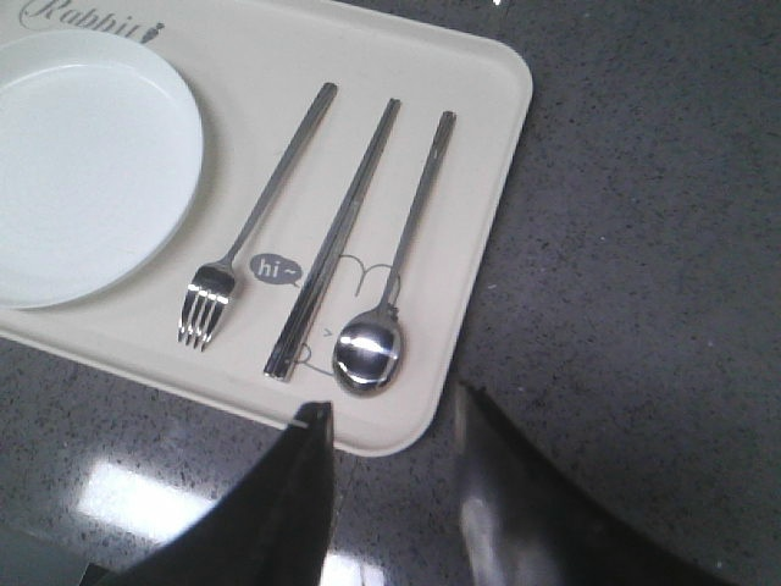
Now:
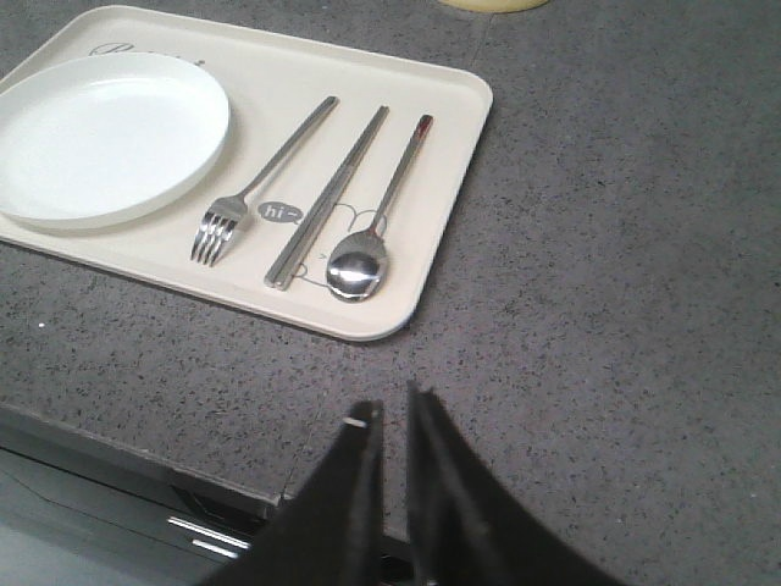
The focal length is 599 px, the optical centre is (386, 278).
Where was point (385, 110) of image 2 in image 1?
[395, 104]
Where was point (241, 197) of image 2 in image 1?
[228, 260]
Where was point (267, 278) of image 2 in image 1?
[267, 372]
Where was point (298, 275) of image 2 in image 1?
[301, 360]
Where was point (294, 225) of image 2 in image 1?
[293, 289]
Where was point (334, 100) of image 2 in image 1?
[332, 89]
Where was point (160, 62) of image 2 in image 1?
[111, 43]
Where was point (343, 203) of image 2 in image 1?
[349, 253]
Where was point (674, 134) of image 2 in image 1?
[758, 133]
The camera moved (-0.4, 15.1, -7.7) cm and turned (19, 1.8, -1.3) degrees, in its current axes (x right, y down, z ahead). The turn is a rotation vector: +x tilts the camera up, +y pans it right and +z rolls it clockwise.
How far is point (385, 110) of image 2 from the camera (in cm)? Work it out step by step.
Match in image 1: (395, 104)
Lens distortion: small
Without the rotation = (395, 104) rotated by (-19, -1.8, 1.3) degrees = (378, 307)
Disparity in y = 307 - 110 = 197 px
Pixels from centre = 307 - 278 = 29 px
Depth = (focal length · move down - pixels from centre · move ahead) / disparity = (599 · 15.1 - 29 · (-7.7)) / 197 = (9044.9 - (-223.3)) / 197 = 9268.2 / 197 = 47.0 cm
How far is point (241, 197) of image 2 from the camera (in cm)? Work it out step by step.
Match in image 1: (228, 260)
Lens distortion: small
Without the rotation = (228, 260) rotated by (-19, -1.8, 1.3) degrees = (198, 461)
Disparity in y = 461 - 197 = 264 px
Pixels from centre = 461 - 278 = 183 px
Depth = (focal length · move down - pixels from centre · move ahead) / disparity = (599 · 15.1 - 183 · (-7.7)) / 264 = (9044.9 - (-1409.1)) / 264 = 10454 / 264 = 39.6 cm
